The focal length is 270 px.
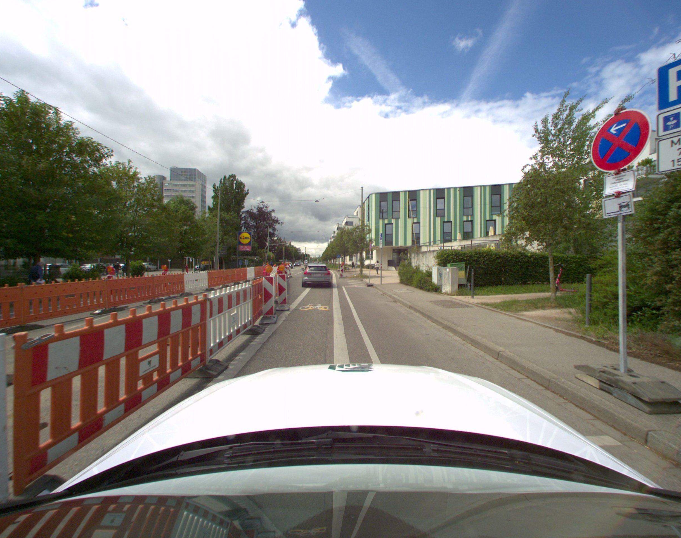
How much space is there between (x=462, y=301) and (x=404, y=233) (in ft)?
97.7

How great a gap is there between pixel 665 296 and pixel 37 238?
2229cm

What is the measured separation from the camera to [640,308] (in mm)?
4489

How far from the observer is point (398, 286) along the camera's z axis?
52.1 feet

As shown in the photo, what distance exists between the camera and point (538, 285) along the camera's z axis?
12.6 m

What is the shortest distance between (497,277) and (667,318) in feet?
30.1

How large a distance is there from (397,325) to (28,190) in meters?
18.4

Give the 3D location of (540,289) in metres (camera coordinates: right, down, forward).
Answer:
(8.70, 0.87, 11.58)

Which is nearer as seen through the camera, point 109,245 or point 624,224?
point 624,224

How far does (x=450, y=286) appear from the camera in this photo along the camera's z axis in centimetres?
1135

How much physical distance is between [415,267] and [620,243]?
11.8 metres

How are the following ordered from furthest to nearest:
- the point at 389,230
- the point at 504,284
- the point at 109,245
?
the point at 389,230 > the point at 109,245 > the point at 504,284

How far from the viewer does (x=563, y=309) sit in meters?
7.59

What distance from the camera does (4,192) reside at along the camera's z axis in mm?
11967

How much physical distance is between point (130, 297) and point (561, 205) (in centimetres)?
1447

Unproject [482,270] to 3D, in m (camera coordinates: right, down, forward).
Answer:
(6.71, 0.05, 12.62)

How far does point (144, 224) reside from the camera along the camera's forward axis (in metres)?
19.7

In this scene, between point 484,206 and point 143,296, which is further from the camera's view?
point 484,206

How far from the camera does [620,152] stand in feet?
9.00

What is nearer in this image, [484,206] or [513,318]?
[513,318]

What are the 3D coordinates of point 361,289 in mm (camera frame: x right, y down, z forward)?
(1233, 1161, 15779)

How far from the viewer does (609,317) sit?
5264 mm

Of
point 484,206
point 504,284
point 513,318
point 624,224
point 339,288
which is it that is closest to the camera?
point 624,224
